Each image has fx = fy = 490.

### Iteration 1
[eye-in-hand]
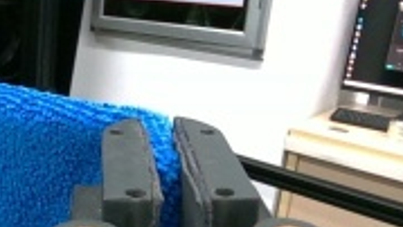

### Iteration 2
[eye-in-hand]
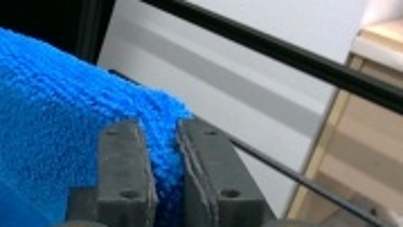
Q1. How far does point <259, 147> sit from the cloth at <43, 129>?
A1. 1.44 m

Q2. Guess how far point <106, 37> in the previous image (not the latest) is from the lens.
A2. 1.68 m

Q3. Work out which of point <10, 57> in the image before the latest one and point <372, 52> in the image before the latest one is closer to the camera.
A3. point <10, 57> in the image before the latest one

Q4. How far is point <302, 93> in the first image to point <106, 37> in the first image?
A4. 0.68 m

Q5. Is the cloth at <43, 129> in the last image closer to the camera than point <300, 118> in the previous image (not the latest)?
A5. yes

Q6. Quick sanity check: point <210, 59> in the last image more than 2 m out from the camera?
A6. no

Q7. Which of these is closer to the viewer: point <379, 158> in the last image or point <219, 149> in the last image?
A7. point <219, 149> in the last image

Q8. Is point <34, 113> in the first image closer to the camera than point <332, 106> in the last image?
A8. yes

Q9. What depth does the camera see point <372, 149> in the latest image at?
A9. 1.40 m

